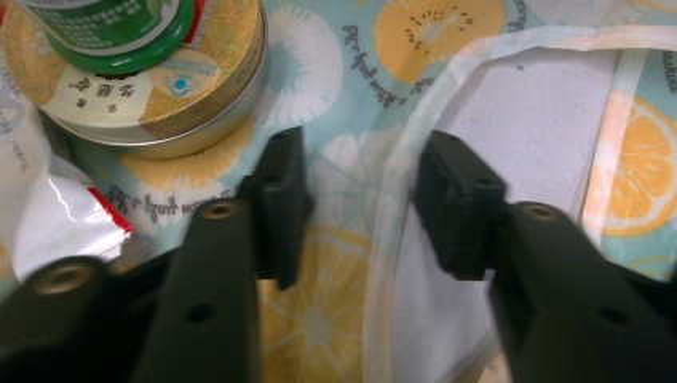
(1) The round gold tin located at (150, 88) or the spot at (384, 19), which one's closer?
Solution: The round gold tin located at (150, 88)
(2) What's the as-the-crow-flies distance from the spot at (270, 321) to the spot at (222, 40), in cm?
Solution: 8 cm
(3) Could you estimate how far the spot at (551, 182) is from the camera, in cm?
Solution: 11 cm
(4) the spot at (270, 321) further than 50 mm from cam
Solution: Yes
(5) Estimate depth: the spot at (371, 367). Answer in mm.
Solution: 93 mm
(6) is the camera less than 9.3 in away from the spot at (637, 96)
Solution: Yes
